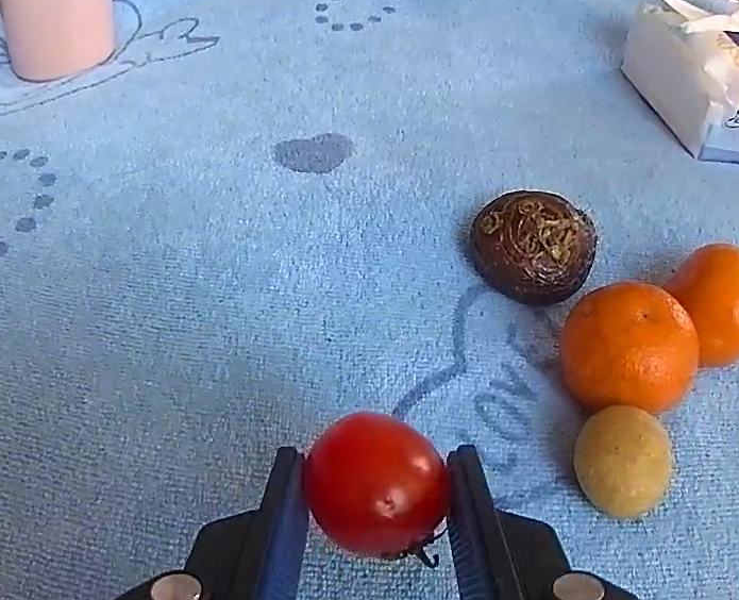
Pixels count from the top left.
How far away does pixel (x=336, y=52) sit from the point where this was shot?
Looking through the camera, pixel (x=336, y=52) is about 32.4 centimeters away.
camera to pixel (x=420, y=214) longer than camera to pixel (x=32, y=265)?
Yes
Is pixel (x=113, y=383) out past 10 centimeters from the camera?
Yes
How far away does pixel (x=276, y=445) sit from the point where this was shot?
Pixel (x=276, y=445) has a depth from the camera of 16.2 centimeters.
